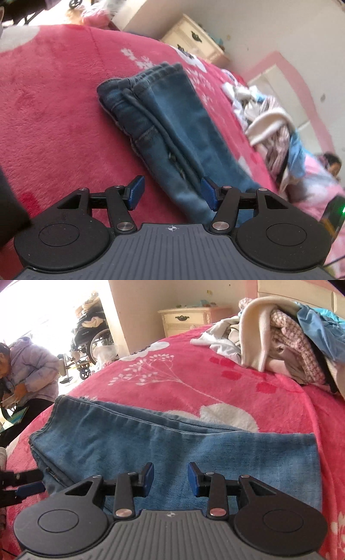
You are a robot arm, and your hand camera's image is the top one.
Operator: Please tell me the depth of the pink flowered blanket at x=53, y=108 as seen from the camera.
(1) 12.7 cm
(2) 7.1 cm
(3) 3.9 cm
Robot: (1) 12.7 cm
Operator: From this vantage point, how far off is the spot at pixel x=74, y=120?
(1) 28.6 cm
(2) 14.2 cm
Robot: (2) 14.2 cm
Operator: How far into the scene is the spot at pixel x=96, y=117, counting from the camera?
(1) 16.4 cm
(2) 35.0 cm
(3) 74.7 cm
Robot: (1) 16.4 cm
Operator: Guess how far the spot at pixel x=299, y=188 is from the lens.
(1) 19.2 cm
(2) 60.3 cm
(3) 34.1 cm
(4) 10.9 cm
Robot: (2) 60.3 cm
Operator: Which lies at the greater depth: the spot at pixel x=63, y=165 or the spot at pixel x=254, y=160?
(1) the spot at pixel x=63, y=165
(2) the spot at pixel x=254, y=160
Robot: (2) the spot at pixel x=254, y=160
Operator: How far apart are the spot at pixel x=253, y=169 and the spot at pixel x=299, y=188 in real space, point to point?
(1) 6.1 cm
(2) 22.9 cm
(3) 11.8 cm
(4) 44.6 cm
Robot: (4) 44.6 cm
Operator: Determine whether the spot at pixel x=85, y=182 is positioned at a distance of less than 30 cm from the camera.
(1) No
(2) Yes
Robot: (2) Yes
